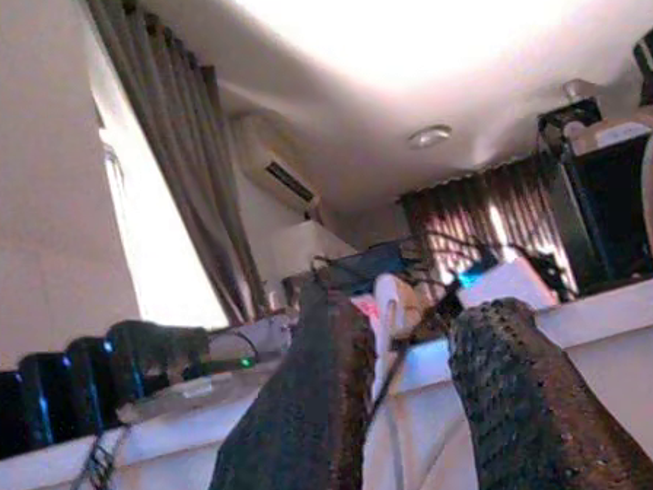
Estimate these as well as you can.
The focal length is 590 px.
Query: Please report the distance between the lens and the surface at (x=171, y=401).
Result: about 0.520 m
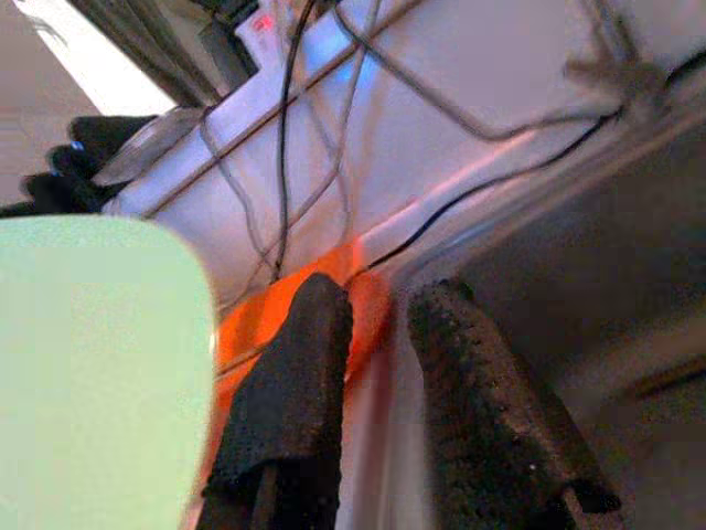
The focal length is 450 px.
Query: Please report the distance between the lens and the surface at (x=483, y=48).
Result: about 0.418 m
